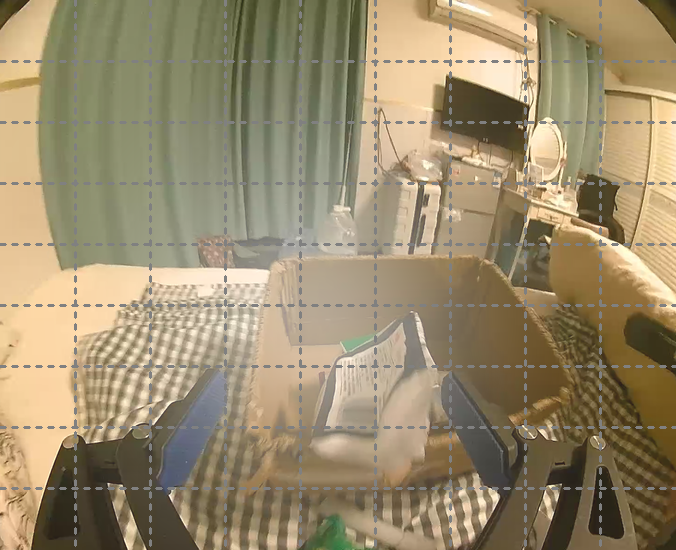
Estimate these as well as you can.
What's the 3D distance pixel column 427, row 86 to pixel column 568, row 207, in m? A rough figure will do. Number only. 1.3
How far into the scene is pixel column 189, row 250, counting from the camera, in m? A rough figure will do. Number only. 1.4
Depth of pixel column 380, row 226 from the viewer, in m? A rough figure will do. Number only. 2.1
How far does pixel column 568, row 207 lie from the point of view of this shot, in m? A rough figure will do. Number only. 1.6
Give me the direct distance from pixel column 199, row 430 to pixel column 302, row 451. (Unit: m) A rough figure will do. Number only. 0.1
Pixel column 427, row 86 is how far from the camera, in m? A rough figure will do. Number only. 1.6
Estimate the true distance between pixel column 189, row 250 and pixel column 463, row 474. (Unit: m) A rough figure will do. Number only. 1.5
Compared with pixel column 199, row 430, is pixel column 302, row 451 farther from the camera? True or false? true
